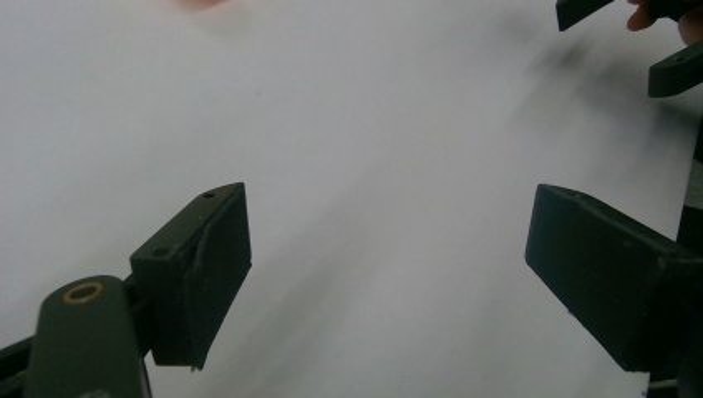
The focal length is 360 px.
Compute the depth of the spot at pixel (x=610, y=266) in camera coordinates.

Estimated at 2.9 inches.

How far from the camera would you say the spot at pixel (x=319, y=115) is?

The spot at pixel (x=319, y=115) sits about 8.3 inches away.

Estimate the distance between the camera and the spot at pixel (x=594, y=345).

The spot at pixel (x=594, y=345) sits about 6.8 inches away.

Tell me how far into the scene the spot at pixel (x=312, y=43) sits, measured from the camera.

9.5 inches.

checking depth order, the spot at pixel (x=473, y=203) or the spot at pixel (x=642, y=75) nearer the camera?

The spot at pixel (x=473, y=203), it seems.

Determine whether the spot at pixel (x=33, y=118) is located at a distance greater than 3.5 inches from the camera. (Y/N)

Y

